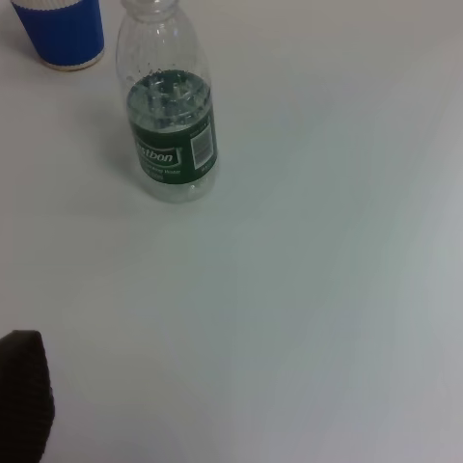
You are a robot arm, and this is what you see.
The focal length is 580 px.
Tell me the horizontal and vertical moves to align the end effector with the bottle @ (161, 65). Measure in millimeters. 75 millimeters to the left / 33 millimeters up.
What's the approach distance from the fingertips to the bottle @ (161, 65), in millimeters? 271 millimeters.
